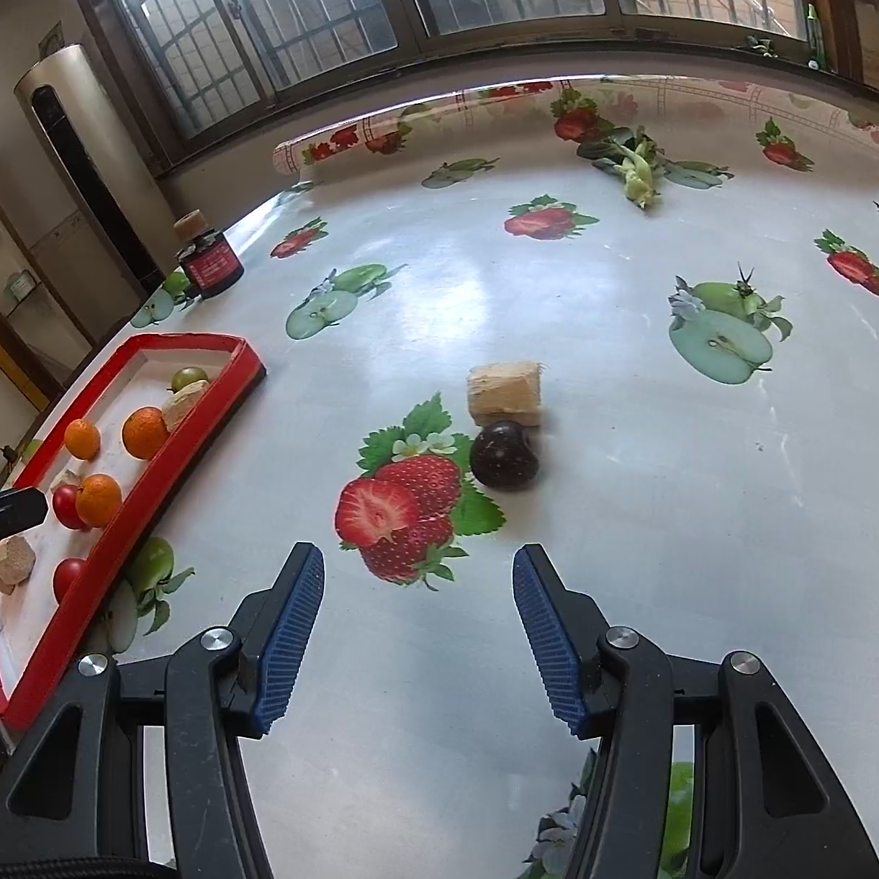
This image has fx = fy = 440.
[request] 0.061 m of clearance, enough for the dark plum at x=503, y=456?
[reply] Yep
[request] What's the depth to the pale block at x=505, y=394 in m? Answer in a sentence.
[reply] Seen from the camera, the pale block at x=505, y=394 lies at a depth of 0.178 m.
